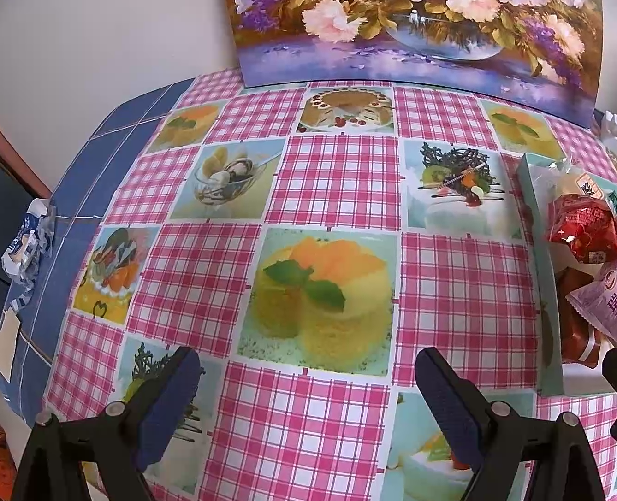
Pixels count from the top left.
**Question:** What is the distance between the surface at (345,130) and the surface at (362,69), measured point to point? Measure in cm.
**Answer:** ~13.9cm

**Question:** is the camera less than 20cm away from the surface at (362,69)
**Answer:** no

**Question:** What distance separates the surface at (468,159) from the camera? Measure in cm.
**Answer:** ~25.8cm

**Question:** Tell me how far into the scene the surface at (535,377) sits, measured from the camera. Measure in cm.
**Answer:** ~14.9cm

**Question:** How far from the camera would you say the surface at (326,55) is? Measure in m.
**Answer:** ~0.342m

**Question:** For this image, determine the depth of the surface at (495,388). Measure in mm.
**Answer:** ~154mm

